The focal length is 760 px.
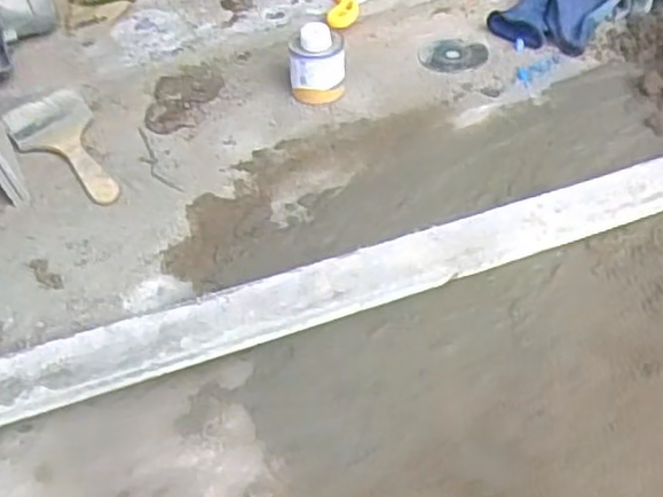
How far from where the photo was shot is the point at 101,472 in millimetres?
618

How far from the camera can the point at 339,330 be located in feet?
2.340

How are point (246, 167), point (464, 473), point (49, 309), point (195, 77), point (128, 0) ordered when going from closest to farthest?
point (464, 473) → point (49, 309) → point (246, 167) → point (195, 77) → point (128, 0)

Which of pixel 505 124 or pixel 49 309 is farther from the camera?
pixel 505 124

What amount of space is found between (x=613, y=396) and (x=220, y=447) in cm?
33.3

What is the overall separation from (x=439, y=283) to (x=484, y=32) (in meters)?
0.446

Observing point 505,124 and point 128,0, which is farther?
point 128,0

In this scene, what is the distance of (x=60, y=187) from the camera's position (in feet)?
2.694

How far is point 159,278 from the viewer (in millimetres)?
747

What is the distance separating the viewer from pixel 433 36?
3.326 ft

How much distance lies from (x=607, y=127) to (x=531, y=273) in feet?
0.788

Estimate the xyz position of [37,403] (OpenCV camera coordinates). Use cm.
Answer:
(-23.7, 12.5, 62.0)

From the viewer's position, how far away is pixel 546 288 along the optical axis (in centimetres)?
73.6

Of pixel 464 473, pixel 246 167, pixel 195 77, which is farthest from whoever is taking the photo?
pixel 195 77

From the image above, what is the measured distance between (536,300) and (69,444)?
0.437 metres

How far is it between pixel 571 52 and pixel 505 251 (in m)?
0.367

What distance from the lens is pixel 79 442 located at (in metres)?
0.641

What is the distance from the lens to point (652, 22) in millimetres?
998

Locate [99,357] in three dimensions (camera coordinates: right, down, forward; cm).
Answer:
(-19.5, 9.2, 64.6)

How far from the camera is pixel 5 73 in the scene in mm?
925

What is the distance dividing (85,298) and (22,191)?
0.544 ft

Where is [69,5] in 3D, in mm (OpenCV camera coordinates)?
(-357, -331, 1047)

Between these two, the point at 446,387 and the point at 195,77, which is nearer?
the point at 446,387
